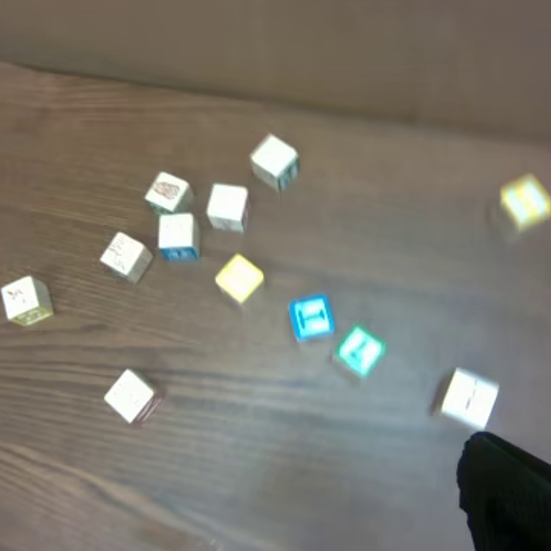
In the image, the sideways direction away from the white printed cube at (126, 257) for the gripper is right.
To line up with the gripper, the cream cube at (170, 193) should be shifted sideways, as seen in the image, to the right.
